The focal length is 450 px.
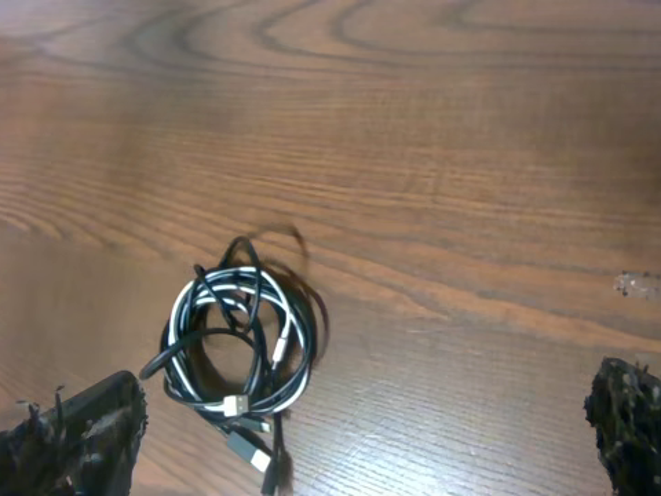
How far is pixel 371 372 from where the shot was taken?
12.81 inches

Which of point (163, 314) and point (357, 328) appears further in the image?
point (163, 314)

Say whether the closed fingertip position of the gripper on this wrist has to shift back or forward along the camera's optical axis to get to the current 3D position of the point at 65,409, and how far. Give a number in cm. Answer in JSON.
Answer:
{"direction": "back", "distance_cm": 1.7}

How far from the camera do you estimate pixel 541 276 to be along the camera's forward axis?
288 millimetres

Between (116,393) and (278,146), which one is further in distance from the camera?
(278,146)

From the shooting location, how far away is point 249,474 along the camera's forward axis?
351 mm

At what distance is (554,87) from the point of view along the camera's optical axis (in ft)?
1.018

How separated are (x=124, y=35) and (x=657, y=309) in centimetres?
61.1

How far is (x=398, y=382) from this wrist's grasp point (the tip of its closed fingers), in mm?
232

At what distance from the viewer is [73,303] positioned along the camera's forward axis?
485mm

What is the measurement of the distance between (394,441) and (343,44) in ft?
1.093

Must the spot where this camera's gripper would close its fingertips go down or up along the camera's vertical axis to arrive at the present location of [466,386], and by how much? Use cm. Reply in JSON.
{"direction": "down", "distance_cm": 5.8}

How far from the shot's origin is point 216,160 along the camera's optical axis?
439 mm

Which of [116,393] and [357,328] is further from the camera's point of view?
[357,328]

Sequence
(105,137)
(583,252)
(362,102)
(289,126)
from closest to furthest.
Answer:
(583,252) → (362,102) → (289,126) → (105,137)

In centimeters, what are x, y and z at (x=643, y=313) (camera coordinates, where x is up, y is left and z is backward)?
(-4.0, -18.9, -25.8)

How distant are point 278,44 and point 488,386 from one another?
1.179ft

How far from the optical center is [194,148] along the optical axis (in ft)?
1.497

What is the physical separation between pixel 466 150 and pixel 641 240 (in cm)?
13.1

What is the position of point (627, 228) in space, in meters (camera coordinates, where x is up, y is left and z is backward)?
(0.013, -0.188, -0.271)

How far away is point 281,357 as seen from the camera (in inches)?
13.24

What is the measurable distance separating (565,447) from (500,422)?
0.128 ft

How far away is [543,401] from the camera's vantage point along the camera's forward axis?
0.891ft

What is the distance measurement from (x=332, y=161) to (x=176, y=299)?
175 mm

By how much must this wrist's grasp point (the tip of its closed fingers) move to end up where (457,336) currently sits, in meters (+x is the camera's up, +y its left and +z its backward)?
(-0.027, -0.083, -0.209)

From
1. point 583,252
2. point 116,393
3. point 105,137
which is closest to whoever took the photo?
point 116,393

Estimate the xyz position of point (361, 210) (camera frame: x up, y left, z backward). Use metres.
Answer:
(0.030, -0.025, -0.358)
